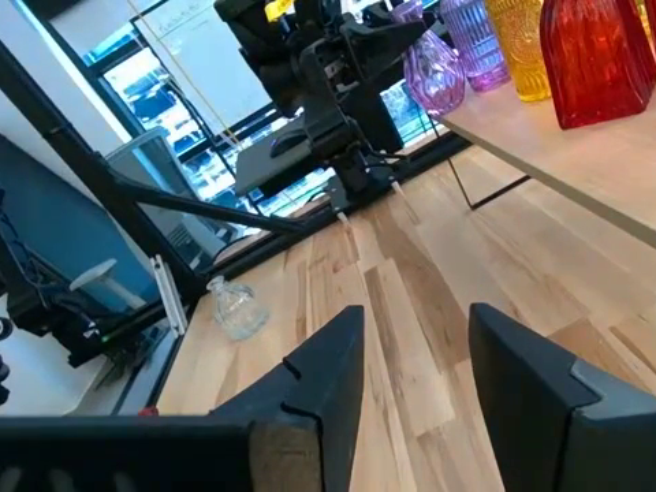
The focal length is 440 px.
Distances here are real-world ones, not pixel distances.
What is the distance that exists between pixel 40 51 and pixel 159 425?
366.6cm

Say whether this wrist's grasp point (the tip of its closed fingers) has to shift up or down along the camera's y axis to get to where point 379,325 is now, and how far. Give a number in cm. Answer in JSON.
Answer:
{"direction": "down", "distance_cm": 6.7}

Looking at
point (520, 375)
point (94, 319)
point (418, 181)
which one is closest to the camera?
point (520, 375)

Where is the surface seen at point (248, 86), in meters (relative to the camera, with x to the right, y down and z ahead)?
(-0.560, -1.137, 3.240)

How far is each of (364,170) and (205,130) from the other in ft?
9.514

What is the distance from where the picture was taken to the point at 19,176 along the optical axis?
9.806 feet

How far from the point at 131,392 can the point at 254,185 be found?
2271 mm

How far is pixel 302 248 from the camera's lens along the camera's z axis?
77.8 cm

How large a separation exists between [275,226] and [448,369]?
495mm

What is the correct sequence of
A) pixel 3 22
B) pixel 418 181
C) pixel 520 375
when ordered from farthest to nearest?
pixel 3 22 → pixel 418 181 → pixel 520 375

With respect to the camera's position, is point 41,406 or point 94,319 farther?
point 41,406

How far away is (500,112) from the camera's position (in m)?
0.369

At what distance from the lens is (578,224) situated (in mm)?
425

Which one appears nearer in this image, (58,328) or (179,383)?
(179,383)

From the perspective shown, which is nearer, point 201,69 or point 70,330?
point 70,330

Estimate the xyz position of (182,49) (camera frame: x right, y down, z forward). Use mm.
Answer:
(-976, -1331, 3118)

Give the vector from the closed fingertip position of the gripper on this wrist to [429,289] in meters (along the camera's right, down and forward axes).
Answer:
(0.090, 0.028, 0.371)

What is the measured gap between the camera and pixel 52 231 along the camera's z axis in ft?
9.559

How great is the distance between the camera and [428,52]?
1.426ft

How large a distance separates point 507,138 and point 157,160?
1.848 metres

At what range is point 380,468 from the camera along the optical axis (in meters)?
0.330

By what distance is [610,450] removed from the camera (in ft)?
0.160

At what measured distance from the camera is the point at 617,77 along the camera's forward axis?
245 millimetres

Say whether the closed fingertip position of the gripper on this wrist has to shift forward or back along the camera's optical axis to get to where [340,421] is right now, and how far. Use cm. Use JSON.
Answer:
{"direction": "back", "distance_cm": 3.5}

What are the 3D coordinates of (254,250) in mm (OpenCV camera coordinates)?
(-135, 9, 856)

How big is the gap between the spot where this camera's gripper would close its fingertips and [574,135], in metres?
0.229

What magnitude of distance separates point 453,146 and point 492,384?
0.732 metres
